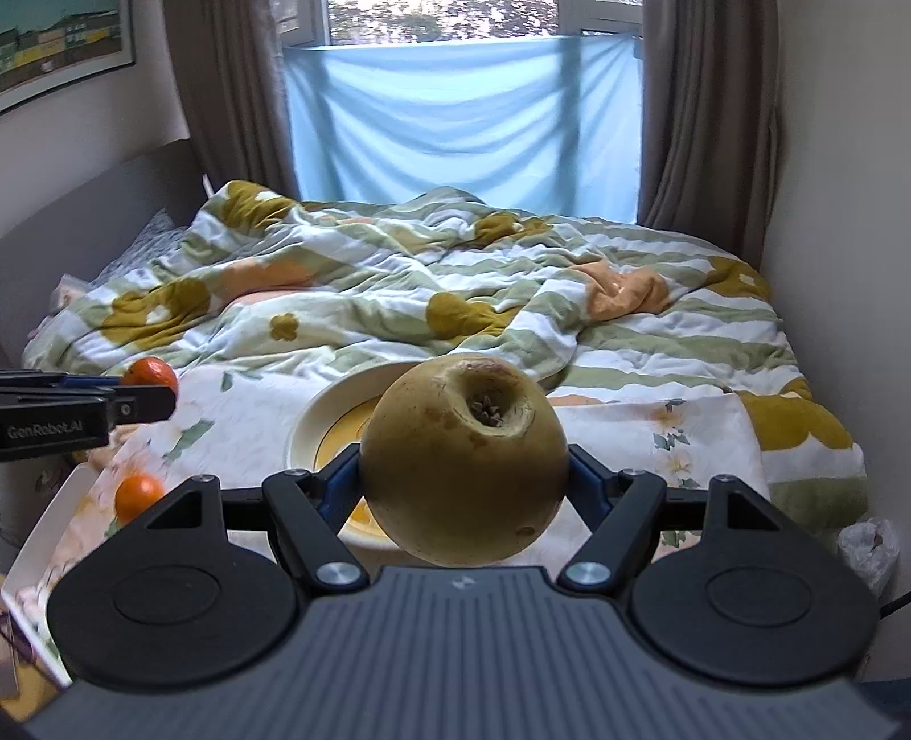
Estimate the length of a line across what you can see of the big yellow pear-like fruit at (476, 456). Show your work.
Actual size ~ 5.8 cm
Opposite edges: (363, 487), (563, 433)
Apparent size = sqrt((563 - 363)**2 + (487 - 433)**2) = 207 px
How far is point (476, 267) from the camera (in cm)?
100.3
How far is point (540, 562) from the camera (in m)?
0.272
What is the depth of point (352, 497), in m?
0.113
